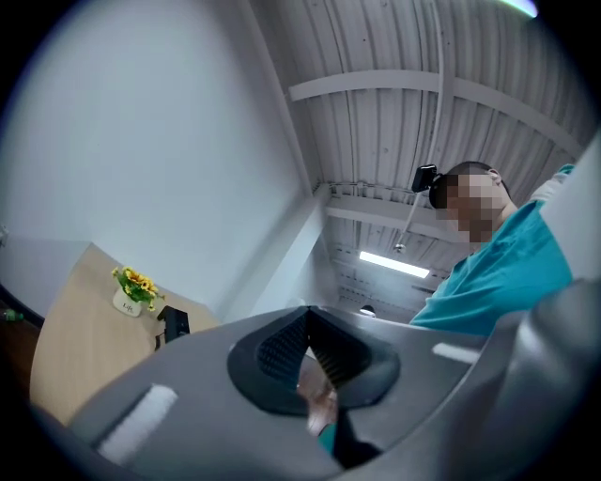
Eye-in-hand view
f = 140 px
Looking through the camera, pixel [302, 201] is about 187 centimeters away.
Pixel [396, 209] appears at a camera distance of 160 centimeters.
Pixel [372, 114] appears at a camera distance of 102 centimeters.
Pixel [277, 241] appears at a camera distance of 158 centimeters.
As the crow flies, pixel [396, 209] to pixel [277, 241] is 155 centimeters.
